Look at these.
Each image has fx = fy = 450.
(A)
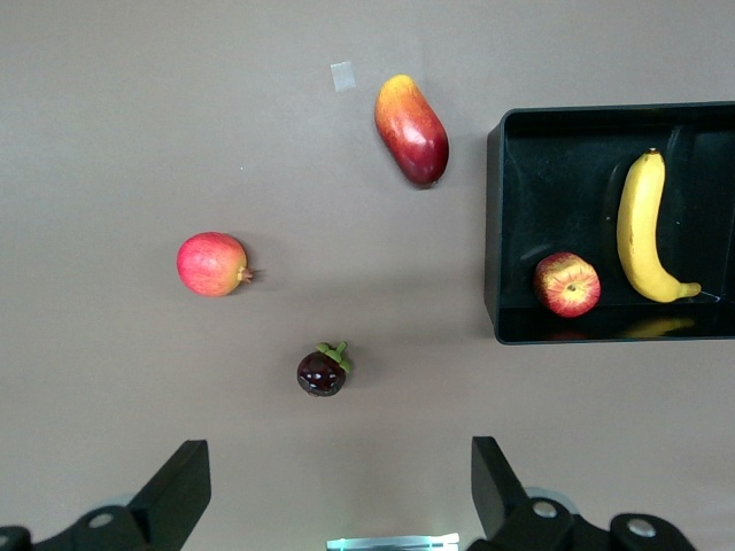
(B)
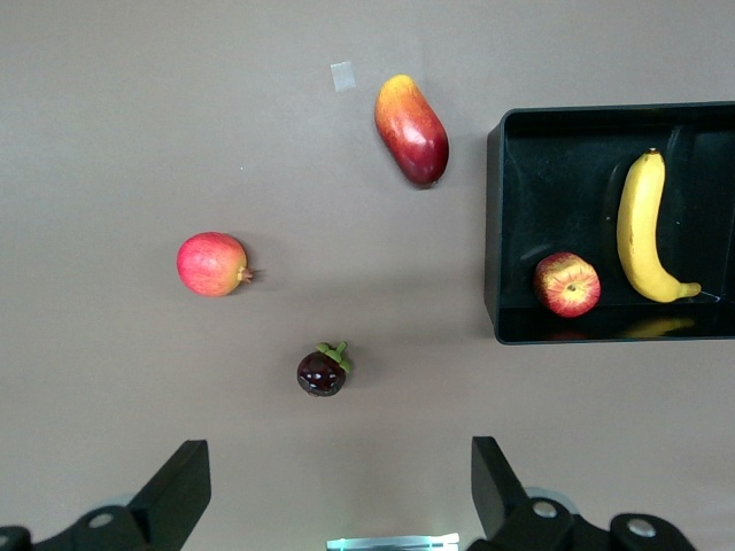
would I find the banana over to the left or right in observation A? right
